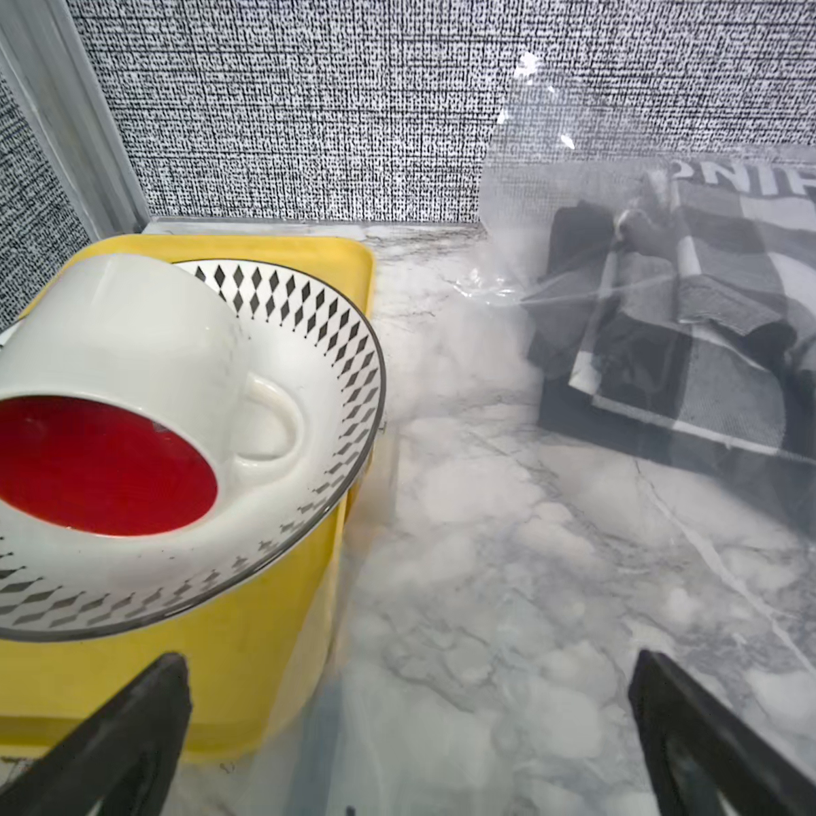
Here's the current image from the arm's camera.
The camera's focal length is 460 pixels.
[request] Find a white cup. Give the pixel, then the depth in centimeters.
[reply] (132, 353), 15.4 cm
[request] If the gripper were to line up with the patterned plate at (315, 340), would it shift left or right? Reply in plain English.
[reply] Left, I think.
